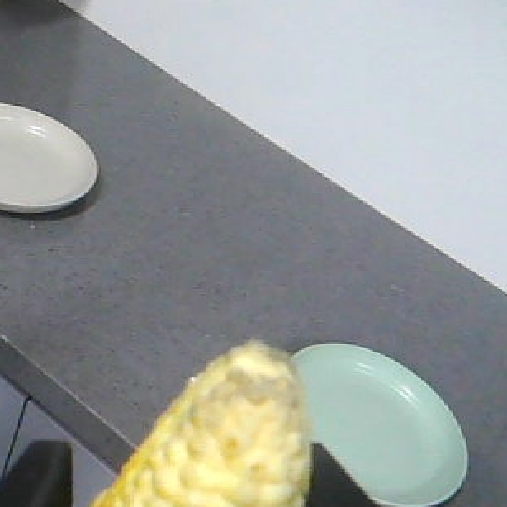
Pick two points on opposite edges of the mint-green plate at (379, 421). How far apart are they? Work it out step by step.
True size ≈ 19.8 cm
Opposite edges: (308, 347), (451, 495)
Apparent size = √((451 − 308)² + (495 − 347)²) = 206 px
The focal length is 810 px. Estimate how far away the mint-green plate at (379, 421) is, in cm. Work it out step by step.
Depth = focal length × true size ÷ apparent size = 810 × 19.8 ÷ 206 = 77.9 cm
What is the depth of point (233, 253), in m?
0.973
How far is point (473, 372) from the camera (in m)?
0.953
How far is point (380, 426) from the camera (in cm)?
82.7
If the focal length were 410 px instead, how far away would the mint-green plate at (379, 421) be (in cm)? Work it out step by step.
Depth = focal length × true size ÷ apparent size = 410 × 19.8 ÷ 206 = 39.4 cm
